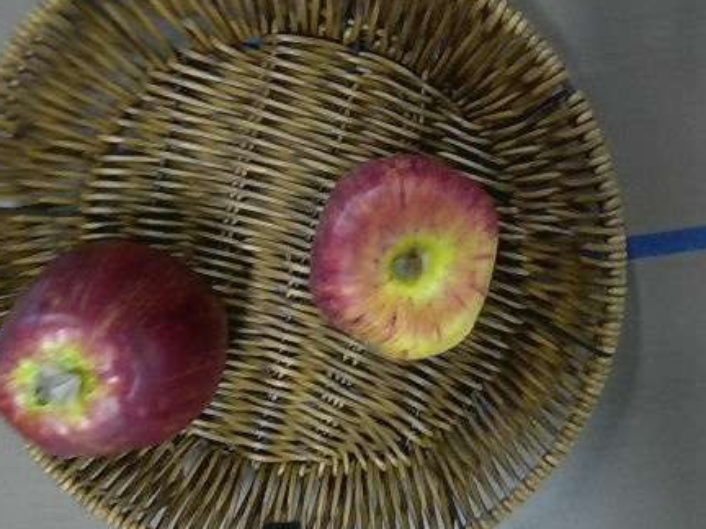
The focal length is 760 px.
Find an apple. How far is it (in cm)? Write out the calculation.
Position in the image: (108, 355)
Edges: (34, 443), (186, 266)
Size in the image = sqrt((186 - 34)^2 + (443 - 266)^2) = 233 px
Actual size: about 8.2 cm
Distance = focal length * actual size / size in the image = 760 * 8.2 / 233 = 26.7 cm
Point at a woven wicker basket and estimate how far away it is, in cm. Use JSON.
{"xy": [188, 93], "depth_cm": 30.2}
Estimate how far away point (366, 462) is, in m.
0.344
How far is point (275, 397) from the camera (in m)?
0.336
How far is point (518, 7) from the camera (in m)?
0.301
